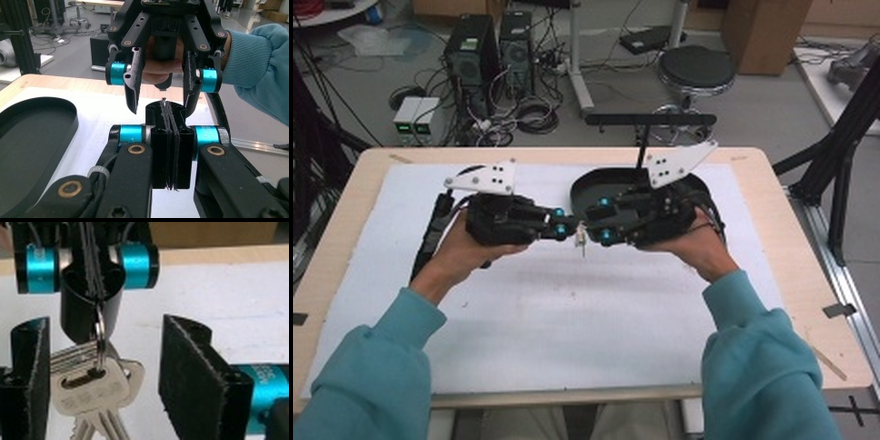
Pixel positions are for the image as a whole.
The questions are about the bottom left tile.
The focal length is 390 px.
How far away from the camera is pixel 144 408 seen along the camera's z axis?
1.234 ft

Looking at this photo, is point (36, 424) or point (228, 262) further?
point (228, 262)

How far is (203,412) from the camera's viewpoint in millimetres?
85

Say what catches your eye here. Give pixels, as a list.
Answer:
- key ring [99, 331]

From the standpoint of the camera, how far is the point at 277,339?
47.5 cm

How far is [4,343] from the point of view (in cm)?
43.2

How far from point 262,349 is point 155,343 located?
0.381ft

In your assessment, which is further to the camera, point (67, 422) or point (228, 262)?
point (228, 262)

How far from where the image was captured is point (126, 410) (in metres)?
0.371

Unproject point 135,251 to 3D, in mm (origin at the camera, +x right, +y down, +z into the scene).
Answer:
(-4, -27, 137)

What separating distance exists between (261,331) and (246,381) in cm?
42.2

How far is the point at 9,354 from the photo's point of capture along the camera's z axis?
41.9cm

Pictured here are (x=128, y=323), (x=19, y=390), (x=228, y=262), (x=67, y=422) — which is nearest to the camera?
(x=19, y=390)

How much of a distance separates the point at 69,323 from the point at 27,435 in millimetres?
55

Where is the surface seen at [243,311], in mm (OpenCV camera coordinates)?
(118, -24, 515)

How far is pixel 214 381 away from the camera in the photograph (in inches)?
3.17

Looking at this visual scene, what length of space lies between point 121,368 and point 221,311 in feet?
1.347

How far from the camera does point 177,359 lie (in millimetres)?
100
